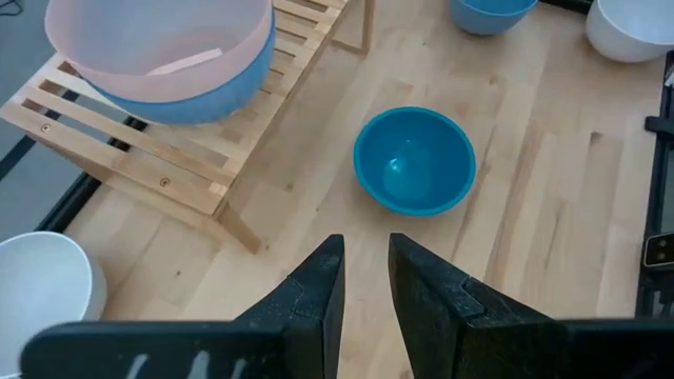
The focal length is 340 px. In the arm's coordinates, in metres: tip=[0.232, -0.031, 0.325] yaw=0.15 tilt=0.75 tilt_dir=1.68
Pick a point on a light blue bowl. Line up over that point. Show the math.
Light blue bowl: pixel (200, 100)
Spot straight below the gripper: (339, 316)
Offset right in the picture: about -0.115 m
Offset up in the picture: about 0.147 m
Picture right, in the arm's axes = (cos(yaw), sin(yaw)) = (cos(0.15), sin(0.15)) = (0.989, 0.149)
Picture up, in the arm's axes = (-sin(yaw), cos(yaw)) = (-0.149, 0.989)
Move = offset right * picture right + offset up * picture up = -0.115 * (0.989, 0.149) + 0.147 * (-0.149, 0.989) = (-0.136, 0.128) m
Target = tip + move = (0.232, -0.031) + (-0.136, 0.128) = (0.096, 0.097) m
Distance to move = sqrt((-0.136)^2 + 0.128^2) = 0.187 m
Lined up before the move (within 0.02 m)? 0.187 >= 0.02, so no
